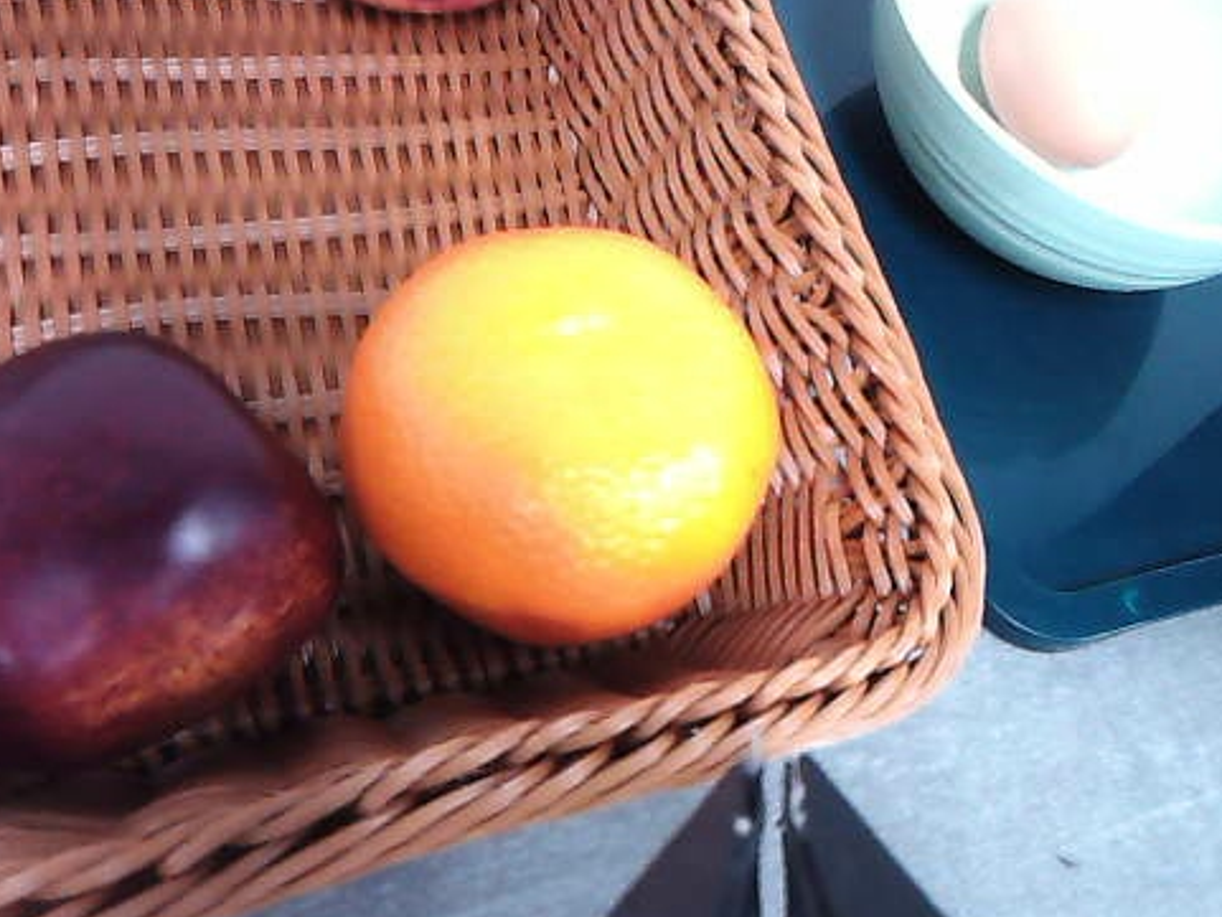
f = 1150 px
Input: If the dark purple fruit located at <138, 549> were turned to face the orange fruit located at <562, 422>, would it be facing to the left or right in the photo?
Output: right
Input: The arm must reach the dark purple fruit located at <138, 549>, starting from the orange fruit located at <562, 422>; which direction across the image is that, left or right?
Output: left
